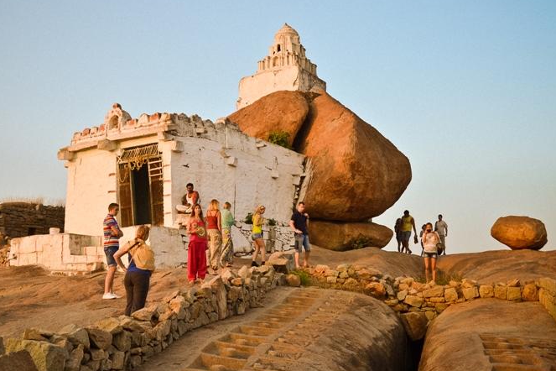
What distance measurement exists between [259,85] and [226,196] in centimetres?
1149

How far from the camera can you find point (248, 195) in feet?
62.6

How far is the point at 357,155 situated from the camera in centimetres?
2123

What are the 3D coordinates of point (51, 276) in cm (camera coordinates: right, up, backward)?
(-538, -216, -1474)

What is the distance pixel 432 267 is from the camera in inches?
622

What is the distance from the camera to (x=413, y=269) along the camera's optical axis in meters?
19.5

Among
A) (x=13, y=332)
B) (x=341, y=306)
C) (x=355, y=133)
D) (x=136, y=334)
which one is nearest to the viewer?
(x=136, y=334)

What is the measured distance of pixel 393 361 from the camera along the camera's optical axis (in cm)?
1086

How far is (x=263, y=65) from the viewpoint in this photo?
93.4ft

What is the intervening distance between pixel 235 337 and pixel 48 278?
7.11 metres

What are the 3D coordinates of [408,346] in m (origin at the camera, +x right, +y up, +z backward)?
(2.64, -3.25, -12.86)

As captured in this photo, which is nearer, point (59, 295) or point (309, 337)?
point (309, 337)

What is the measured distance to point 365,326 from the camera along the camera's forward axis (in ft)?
36.2

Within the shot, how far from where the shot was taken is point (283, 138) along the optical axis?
72.7 feet

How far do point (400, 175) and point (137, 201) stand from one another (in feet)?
32.2

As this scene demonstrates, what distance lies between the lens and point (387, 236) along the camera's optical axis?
22996 mm

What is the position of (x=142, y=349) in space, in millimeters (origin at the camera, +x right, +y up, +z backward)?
(-1717, -2070, -7893)

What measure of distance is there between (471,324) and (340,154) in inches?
421

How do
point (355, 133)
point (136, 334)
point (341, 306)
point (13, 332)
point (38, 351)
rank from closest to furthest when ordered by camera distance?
point (38, 351)
point (136, 334)
point (13, 332)
point (341, 306)
point (355, 133)

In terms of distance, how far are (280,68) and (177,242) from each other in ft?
48.1

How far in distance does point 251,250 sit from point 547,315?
30.3ft

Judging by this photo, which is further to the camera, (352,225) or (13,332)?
(352,225)
